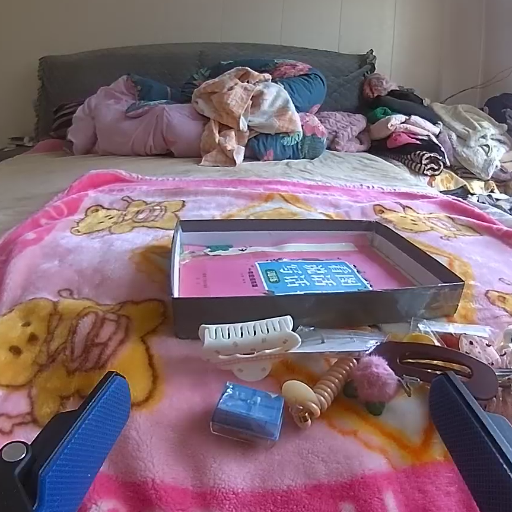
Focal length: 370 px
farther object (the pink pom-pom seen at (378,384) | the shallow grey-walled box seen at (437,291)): shallow grey-walled box
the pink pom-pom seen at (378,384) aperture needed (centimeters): 3.0
